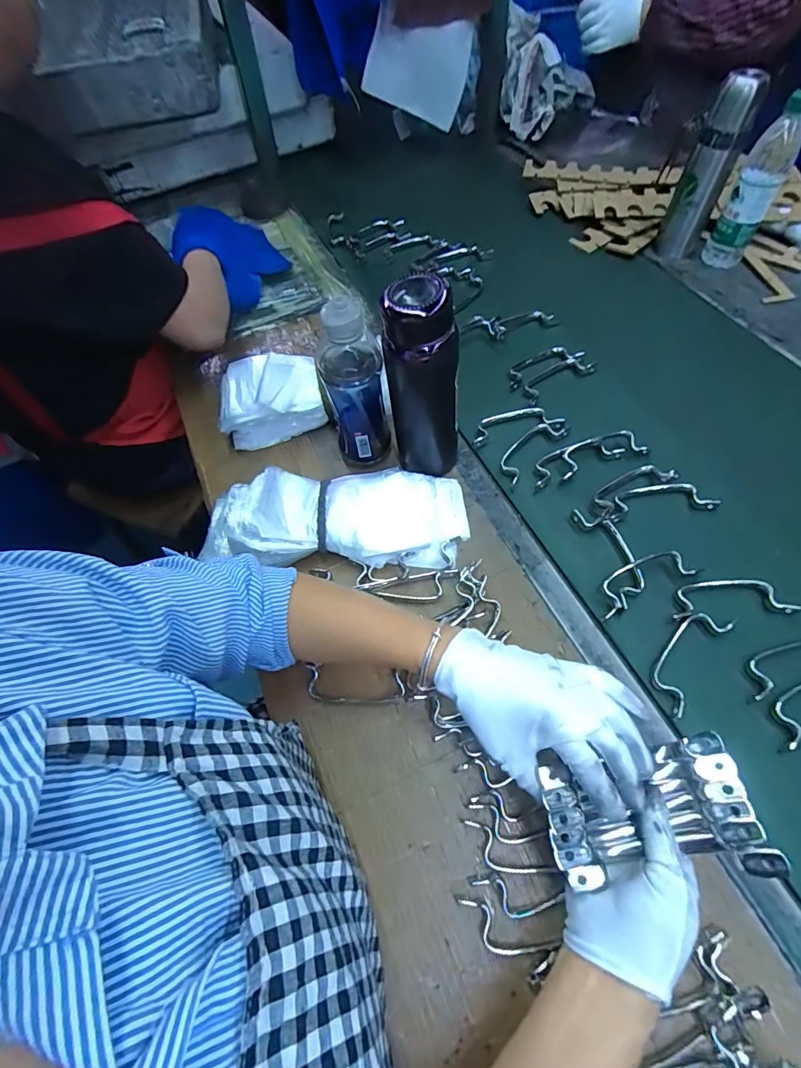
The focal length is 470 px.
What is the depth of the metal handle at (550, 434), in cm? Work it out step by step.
Opposite edges: (502, 475), (561, 418)
True size ~ 10.7 cm
Apparent size = sqrt((561 - 502)**2 + (475 - 418)**2) = 82 px
Depth = focal length * true size / apparent size = 470 * 10.7 / 82 = 61.3 cm
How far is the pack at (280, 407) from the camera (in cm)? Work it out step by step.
Opposite edges: (219, 418), (328, 418)
True size ~ 15.1 cm
Apparent size = 328 - 219 = 109 px
Depth = focal length * true size / apparent size = 470 * 15.1 / 109 = 65.1 cm
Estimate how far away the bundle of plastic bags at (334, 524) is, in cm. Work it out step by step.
Opposite edges: (211, 514), (468, 521)
True size ~ 30.7 cm
Apparent size = sqrt((468 - 211)**2 + (521 - 514)**2) = 257 px
Depth = focal length * true size / apparent size = 470 * 30.7 / 257 = 56.1 cm
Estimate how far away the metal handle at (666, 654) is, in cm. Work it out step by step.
Opposite edges: (731, 622), (674, 721)
True size ~ 11.4 cm
Apparent size = sqrt((731 - 674)**2 + (721 - 622)**2) = 114 px
Depth = focal length * true size / apparent size = 470 * 11.4 / 114 = 47.0 cm
